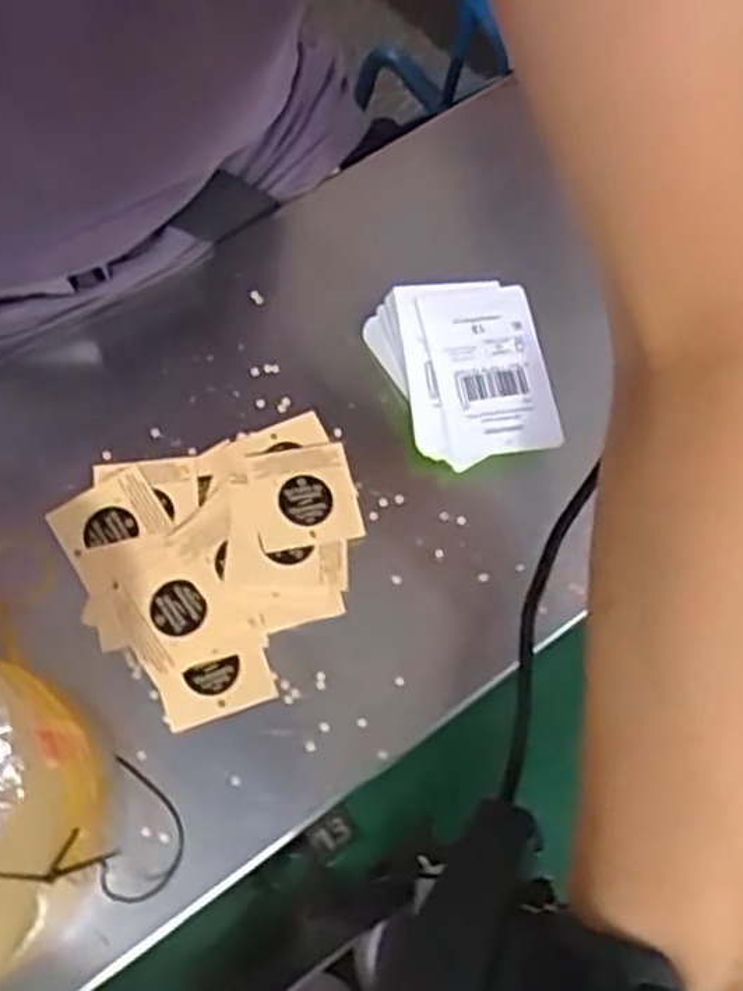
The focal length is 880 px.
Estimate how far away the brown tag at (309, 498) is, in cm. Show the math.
Opposite edges: (239, 508), (356, 489)
Physical span ≈ 5.0 cm
Span in the image = √((356 − 239)² + (508 − 489)²) = 119 px
Depth = focal length × physical span / span in the image = 880 × 5.0 / 119 = 37.0 cm
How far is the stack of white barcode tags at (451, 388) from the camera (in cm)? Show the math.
Opposite edges: (413, 284), (462, 472)
Physical span ≈ 8.5 cm
Span in the image = √((462 − 413)² + (472 − 284)²) = 194 px
Depth = focal length × physical span / span in the image = 880 × 8.5 / 194 = 38.6 cm
